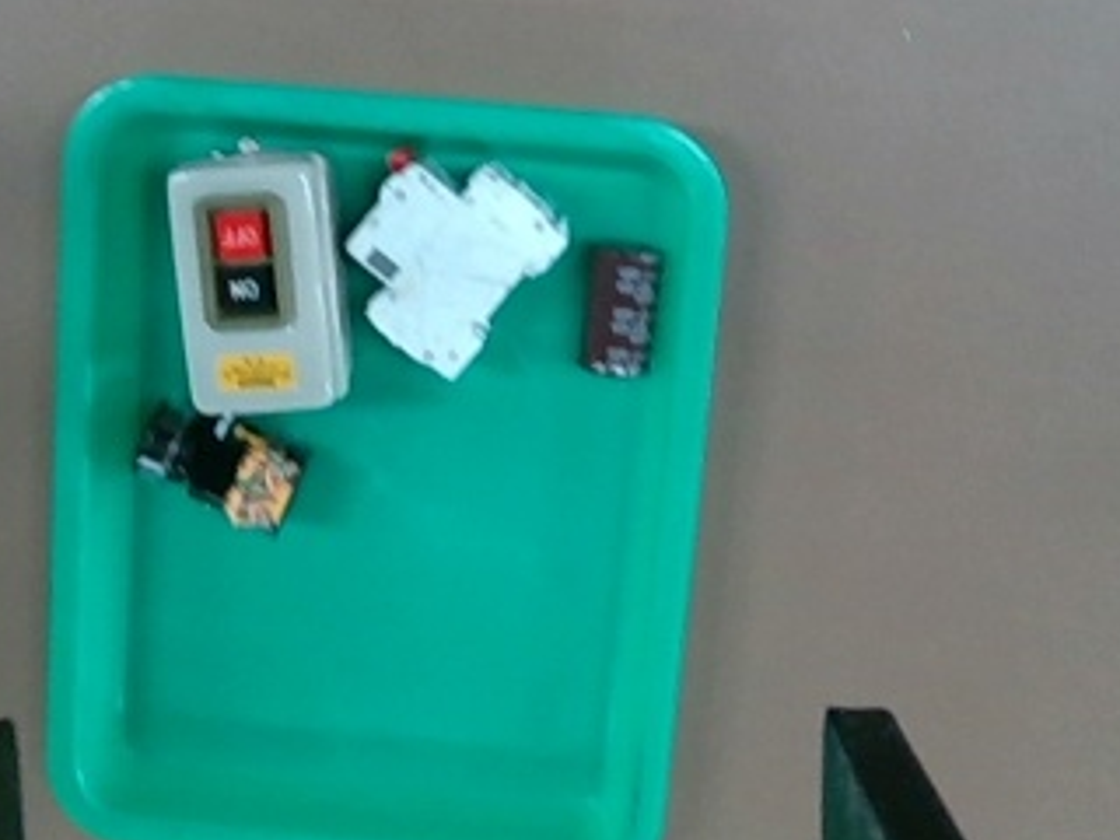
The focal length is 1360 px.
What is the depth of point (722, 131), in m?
0.552
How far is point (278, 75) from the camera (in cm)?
55.9
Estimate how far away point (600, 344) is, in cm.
54.0
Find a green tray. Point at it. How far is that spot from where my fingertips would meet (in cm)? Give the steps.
Where the fingertips would meet: pixel (430, 737), depth ≈ 16.4 cm
Green tray: pixel (421, 680), depth ≈ 59.2 cm
Ahead = object depth - fingertip depth = 59.2 - 16.4 = 42.8 cm
Right of the fingertips ≈ -3.0 cm
Down from the fingertips ≈ 13.7 cm
Total distance = √(ahead² + right² + down²) = √(42.8² + (-3.0)² + 13.7²) = 45.0 cm
